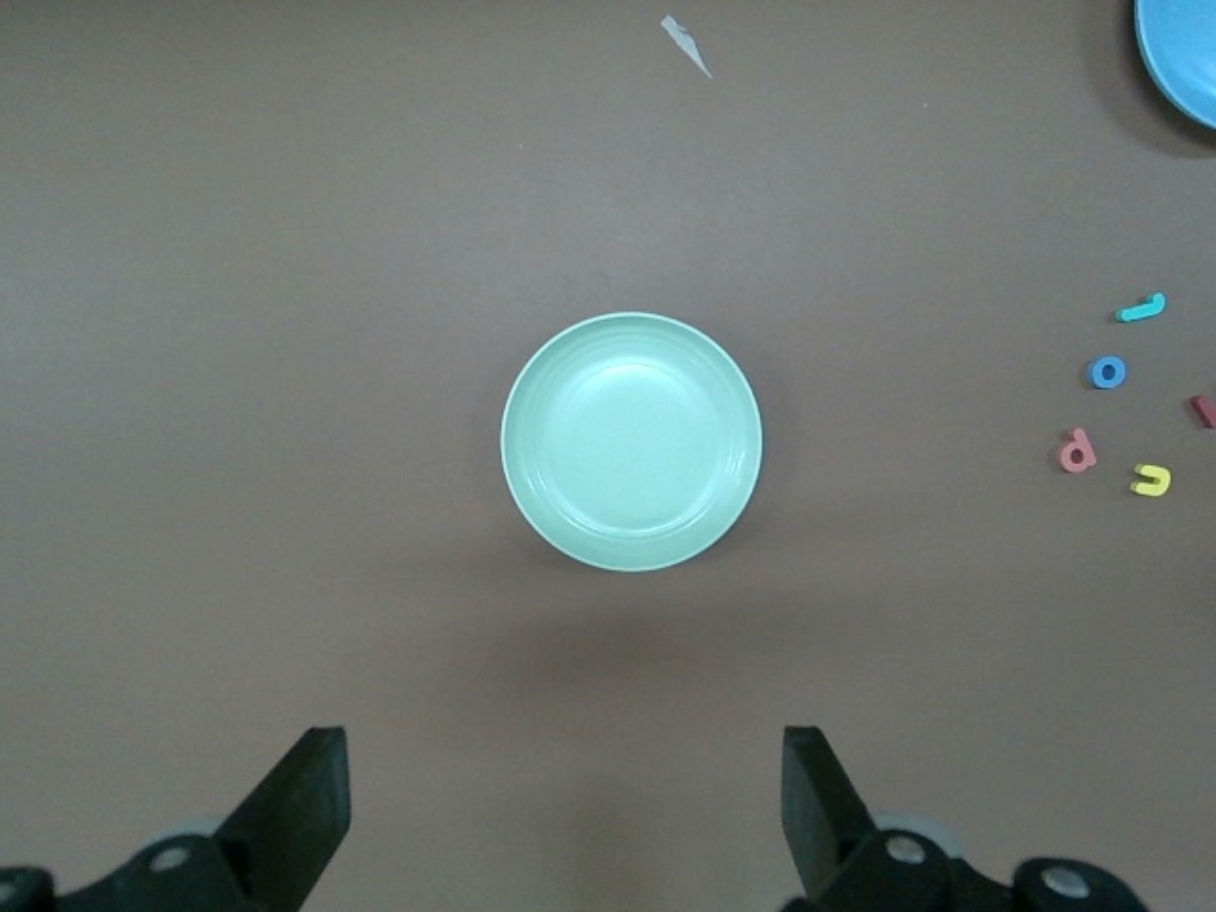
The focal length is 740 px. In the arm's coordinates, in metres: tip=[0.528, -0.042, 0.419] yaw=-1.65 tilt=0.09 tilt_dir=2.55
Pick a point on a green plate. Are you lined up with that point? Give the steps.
Green plate: pixel (631, 418)
Going straight down, the gripper lands at: (625, 453)
Error right in the image: about 0.006 m
Error up in the image: about 0.027 m
Image right, in the arm's axes = (cos(yaw), sin(yaw)) = (cos(-1.65), sin(-1.65)) = (-0.079, -0.997)
Image up, in the arm's axes = (-sin(yaw), cos(yaw)) = (0.997, -0.079)
Move = error right * image right + error up * image up = 0.006 * (-0.079, -0.997) + 0.027 * (0.997, -0.079) = (0.026, -0.008) m
Goal = tip + move = (0.528, -0.042) + (0.026, -0.008) = (0.554, -0.050) m
Distance to move = sqrt(0.026^2 + (-0.008)^2) = 0.027 m
Lined up (within 0.02 m)? 0.027 >= 0.02, so no
